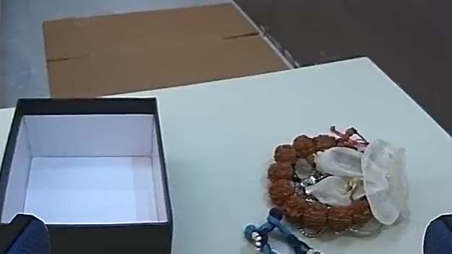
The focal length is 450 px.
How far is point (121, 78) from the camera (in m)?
1.179
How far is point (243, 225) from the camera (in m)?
0.312
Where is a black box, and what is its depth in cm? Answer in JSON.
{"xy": [83, 167], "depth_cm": 33.1}
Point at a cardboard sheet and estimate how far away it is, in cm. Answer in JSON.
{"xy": [103, 55], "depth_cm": 125.3}
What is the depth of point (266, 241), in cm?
28.0
